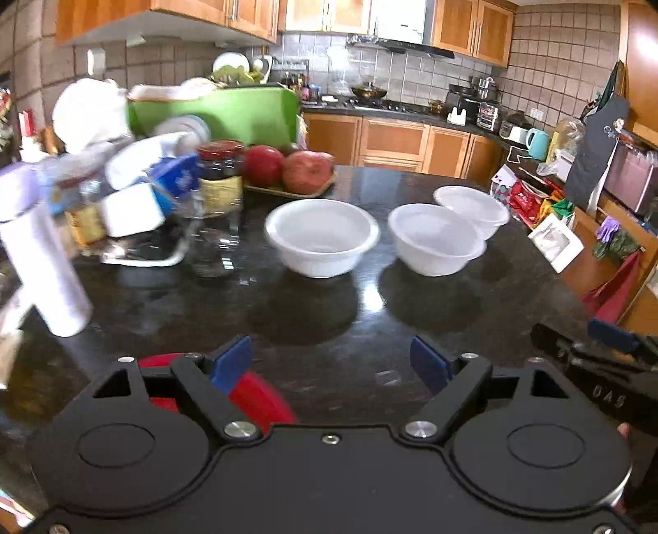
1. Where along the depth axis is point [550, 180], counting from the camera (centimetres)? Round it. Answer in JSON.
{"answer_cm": 159}
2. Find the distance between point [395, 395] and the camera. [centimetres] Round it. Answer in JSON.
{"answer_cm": 25}
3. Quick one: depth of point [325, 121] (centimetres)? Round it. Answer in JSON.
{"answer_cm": 237}
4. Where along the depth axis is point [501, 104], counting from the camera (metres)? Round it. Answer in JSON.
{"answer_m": 2.43}
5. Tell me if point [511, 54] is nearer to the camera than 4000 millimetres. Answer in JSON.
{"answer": true}
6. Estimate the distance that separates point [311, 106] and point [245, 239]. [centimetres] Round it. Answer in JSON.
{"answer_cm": 227}
